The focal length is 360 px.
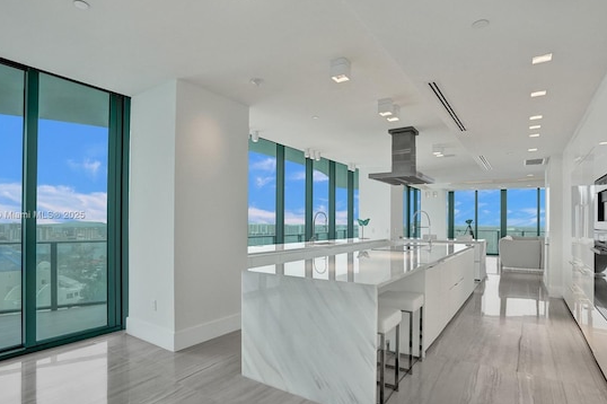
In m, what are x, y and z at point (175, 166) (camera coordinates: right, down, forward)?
(-1.28, -0.35, 3.58)

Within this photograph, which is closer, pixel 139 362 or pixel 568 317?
pixel 139 362

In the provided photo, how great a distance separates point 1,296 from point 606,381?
205 inches

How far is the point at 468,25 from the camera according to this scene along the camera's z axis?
216 cm

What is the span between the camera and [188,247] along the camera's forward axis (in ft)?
12.0

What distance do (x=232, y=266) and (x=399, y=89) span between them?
2693 millimetres

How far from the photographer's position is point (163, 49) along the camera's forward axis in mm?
2976

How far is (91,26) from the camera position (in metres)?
2.63

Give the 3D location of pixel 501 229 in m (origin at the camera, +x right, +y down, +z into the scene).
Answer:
(7.88, 1.11, 14.28)

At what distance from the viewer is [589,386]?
2716mm

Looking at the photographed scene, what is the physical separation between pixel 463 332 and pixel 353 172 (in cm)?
589

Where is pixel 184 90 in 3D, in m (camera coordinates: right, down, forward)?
(-1.21, -1.12, 3.67)

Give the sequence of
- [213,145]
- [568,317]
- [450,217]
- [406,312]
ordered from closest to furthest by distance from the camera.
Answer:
[406,312]
[213,145]
[568,317]
[450,217]

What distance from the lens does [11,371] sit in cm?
290

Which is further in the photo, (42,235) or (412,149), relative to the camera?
(412,149)

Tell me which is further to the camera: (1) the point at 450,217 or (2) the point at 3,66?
(1) the point at 450,217

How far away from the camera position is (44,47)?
2.96 meters

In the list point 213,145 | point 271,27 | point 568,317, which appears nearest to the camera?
point 271,27

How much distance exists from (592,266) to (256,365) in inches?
118

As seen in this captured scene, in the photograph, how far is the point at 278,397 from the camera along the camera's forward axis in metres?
2.50

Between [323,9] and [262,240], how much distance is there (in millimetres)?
4795

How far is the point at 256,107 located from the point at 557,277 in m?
5.79

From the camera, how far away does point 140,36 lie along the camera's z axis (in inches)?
109
